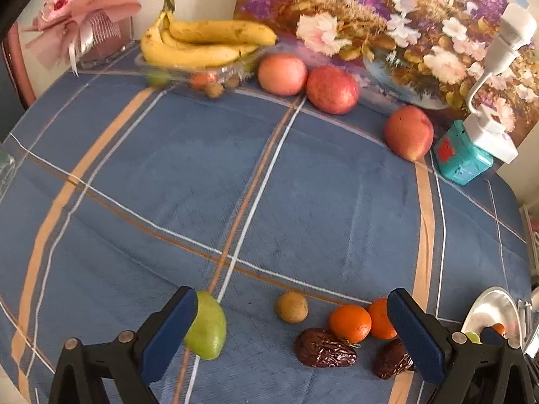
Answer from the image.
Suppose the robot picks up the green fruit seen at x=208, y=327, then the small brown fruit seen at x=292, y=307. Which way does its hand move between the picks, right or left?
Right

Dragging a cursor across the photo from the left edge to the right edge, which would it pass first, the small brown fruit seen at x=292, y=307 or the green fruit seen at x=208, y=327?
The green fruit

